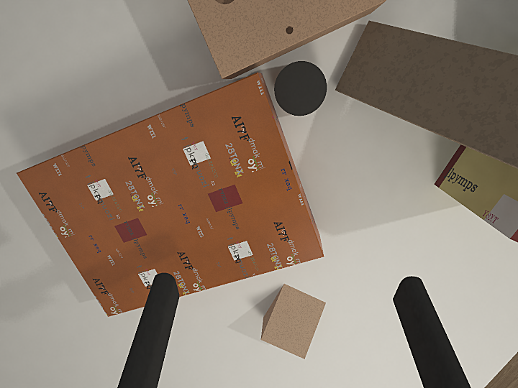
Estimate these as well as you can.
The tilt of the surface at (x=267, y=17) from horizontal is 0°.
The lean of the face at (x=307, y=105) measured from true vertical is 90°.
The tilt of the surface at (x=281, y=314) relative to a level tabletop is 32°.
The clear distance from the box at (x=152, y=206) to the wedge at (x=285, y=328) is 0.04 m.
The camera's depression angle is 70°.
